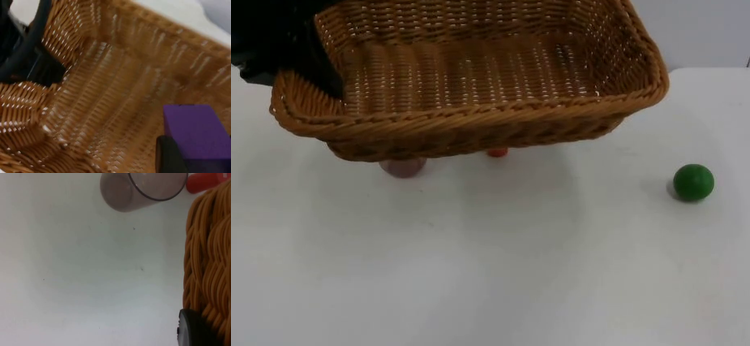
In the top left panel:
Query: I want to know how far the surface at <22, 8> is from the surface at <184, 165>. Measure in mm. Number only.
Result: 581
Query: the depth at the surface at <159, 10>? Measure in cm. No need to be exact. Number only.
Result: 56
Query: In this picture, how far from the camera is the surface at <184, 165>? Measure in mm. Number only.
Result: 84
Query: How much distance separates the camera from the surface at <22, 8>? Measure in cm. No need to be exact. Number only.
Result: 55
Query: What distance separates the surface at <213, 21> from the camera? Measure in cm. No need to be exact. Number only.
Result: 54
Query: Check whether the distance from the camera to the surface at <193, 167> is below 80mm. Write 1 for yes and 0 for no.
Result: 0
